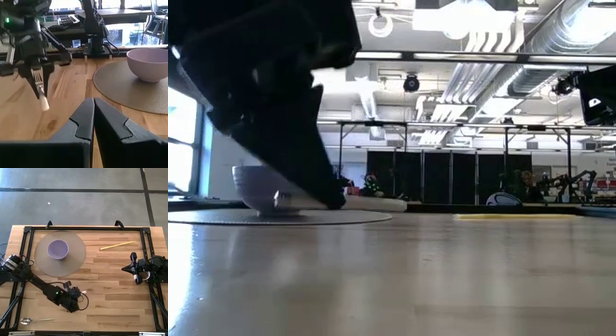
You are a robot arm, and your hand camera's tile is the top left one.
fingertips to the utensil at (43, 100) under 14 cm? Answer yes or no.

No.

